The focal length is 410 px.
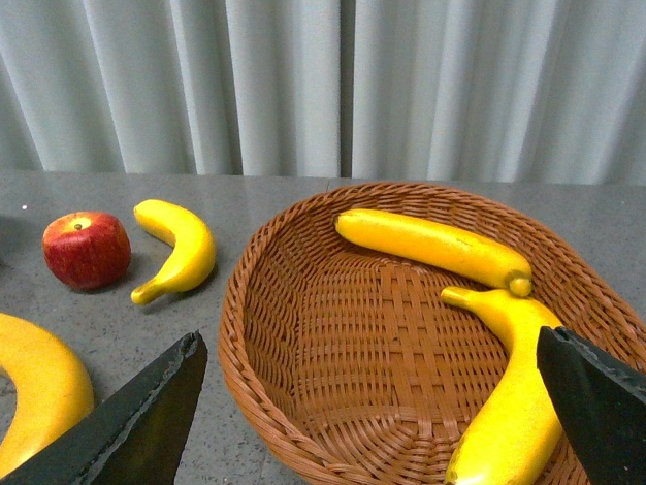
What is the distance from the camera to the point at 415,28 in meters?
0.555

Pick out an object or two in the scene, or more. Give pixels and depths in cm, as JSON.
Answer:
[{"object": "loose apple", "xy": [86, 250], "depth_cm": 35.8}]

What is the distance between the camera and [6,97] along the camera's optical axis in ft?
2.124

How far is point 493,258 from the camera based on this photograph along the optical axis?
33.1 centimetres

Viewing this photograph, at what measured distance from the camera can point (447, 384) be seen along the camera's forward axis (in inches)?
10.76

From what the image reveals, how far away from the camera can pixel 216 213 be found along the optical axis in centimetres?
52.8

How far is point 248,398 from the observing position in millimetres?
192

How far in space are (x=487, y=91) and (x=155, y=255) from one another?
497 mm

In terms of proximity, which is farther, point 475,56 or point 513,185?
point 513,185

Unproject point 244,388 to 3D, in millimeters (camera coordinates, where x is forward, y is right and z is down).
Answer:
(197, -38, 71)

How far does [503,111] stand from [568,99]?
0.090 metres

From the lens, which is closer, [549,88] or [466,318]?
[466,318]

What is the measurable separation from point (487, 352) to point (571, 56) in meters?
0.473

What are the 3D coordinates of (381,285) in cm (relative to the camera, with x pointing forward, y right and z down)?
(37.2, 5.3, 3.9)

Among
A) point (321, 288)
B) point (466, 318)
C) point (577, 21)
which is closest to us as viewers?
point (466, 318)

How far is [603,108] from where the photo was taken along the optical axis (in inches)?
22.64

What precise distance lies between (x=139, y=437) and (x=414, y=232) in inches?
12.88

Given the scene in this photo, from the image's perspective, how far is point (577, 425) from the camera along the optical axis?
88 mm
